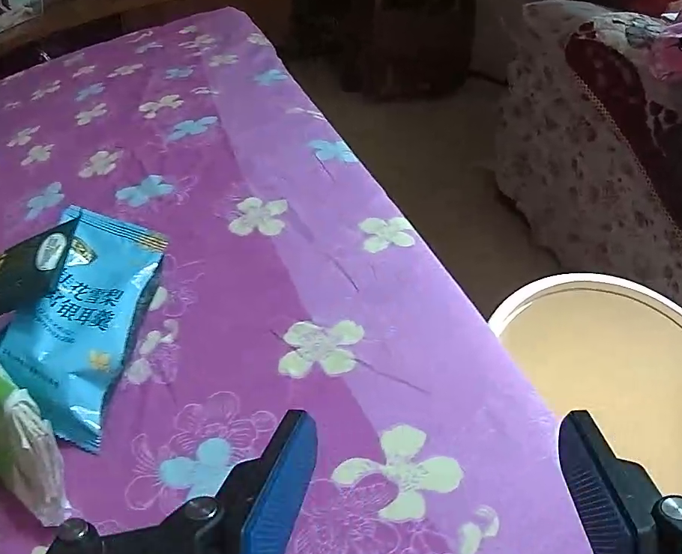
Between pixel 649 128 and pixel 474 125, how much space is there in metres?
0.801

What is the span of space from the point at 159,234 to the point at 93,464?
0.433 ft

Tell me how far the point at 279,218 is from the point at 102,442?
169 mm

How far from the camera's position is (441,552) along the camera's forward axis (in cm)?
15.4

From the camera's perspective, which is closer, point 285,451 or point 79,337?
point 285,451

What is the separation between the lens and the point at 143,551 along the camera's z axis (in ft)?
0.230

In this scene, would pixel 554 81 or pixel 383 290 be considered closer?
pixel 383 290

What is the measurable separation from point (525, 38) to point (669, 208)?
1.507 feet

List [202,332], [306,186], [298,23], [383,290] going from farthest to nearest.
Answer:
[298,23] > [306,186] > [383,290] > [202,332]

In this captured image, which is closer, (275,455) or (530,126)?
(275,455)

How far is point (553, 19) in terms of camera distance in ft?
2.216

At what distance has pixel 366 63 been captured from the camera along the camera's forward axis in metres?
1.312

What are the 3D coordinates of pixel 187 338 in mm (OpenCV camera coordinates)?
(-79, 30, 224)

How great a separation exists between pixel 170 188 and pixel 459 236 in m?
0.741

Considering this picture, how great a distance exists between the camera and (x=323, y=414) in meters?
0.198

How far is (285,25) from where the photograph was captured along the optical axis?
52.09 inches

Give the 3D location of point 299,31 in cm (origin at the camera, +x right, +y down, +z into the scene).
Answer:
(-19.6, -92.8, 157.8)

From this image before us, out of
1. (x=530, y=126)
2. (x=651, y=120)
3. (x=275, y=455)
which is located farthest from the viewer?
(x=530, y=126)

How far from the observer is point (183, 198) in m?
0.304

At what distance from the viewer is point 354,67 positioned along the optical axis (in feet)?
4.553

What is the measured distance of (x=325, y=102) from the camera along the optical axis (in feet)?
4.524

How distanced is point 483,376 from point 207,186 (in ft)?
0.731

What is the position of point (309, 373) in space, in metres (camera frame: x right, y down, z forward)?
(-0.016, 0.045, 0.212)
